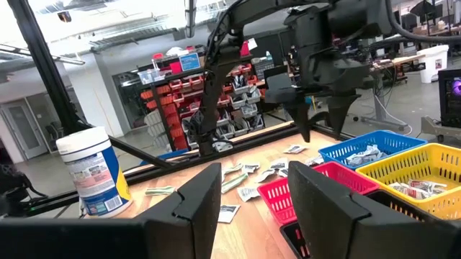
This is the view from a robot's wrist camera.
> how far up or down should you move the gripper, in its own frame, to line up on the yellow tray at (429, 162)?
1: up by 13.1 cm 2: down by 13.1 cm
2
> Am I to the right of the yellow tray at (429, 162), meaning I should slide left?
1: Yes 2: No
2
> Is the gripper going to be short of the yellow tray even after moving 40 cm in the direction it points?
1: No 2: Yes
1
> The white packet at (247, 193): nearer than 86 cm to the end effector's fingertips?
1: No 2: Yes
2
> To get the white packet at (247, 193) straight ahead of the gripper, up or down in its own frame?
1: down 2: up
1
